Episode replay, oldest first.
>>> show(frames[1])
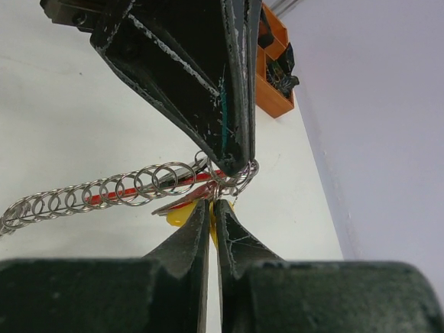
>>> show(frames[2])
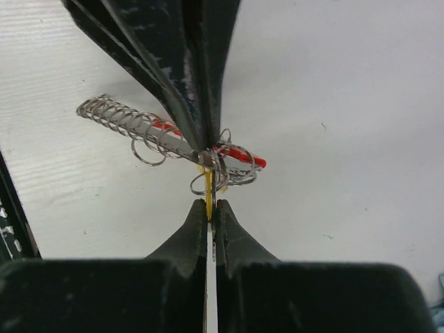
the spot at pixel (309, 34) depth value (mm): 293
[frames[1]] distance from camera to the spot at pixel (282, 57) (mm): 563
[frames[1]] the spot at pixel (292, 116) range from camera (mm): 691
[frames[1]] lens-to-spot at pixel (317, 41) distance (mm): 733
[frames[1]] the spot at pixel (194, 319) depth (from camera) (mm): 59
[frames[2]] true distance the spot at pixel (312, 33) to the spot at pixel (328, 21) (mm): 20
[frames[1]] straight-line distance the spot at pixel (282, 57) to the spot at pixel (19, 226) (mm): 499
